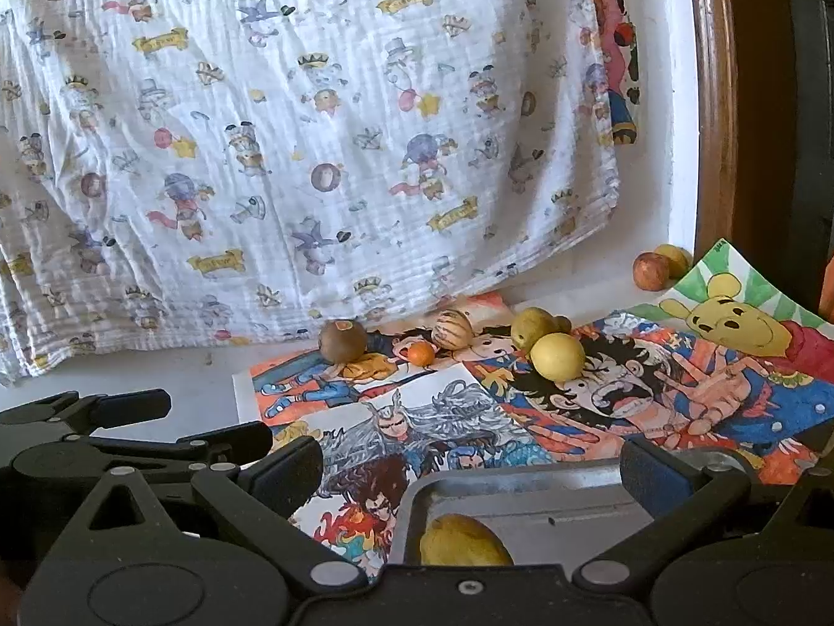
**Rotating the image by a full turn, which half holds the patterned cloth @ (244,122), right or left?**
left

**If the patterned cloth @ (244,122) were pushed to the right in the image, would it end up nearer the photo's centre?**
yes

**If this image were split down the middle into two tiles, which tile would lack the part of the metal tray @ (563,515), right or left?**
left

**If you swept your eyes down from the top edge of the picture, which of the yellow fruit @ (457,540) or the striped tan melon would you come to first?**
the striped tan melon

